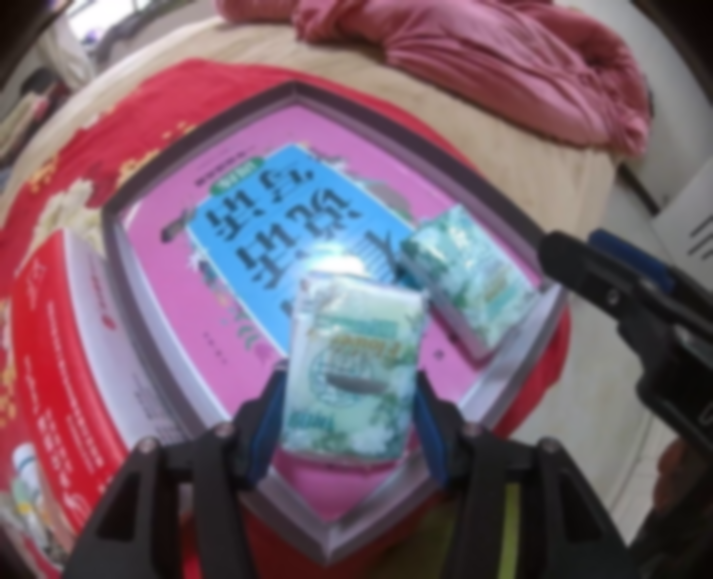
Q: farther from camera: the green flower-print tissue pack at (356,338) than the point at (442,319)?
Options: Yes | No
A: No
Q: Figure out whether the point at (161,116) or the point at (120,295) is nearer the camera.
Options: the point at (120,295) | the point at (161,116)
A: the point at (120,295)
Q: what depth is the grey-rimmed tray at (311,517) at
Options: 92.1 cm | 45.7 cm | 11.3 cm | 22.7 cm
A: 11.3 cm
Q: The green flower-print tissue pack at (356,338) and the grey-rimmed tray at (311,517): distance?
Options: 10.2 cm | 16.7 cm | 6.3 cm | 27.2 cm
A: 10.2 cm
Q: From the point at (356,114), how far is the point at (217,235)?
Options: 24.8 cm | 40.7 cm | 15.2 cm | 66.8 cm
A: 15.2 cm
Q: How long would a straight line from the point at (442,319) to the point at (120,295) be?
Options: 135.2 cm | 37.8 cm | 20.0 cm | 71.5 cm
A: 20.0 cm
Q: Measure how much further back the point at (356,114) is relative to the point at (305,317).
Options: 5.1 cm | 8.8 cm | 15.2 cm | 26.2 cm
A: 8.8 cm
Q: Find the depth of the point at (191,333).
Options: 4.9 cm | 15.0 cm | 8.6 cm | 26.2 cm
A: 15.0 cm
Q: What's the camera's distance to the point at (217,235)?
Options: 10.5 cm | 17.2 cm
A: 17.2 cm
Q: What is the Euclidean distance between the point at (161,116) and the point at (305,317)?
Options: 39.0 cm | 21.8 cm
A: 39.0 cm
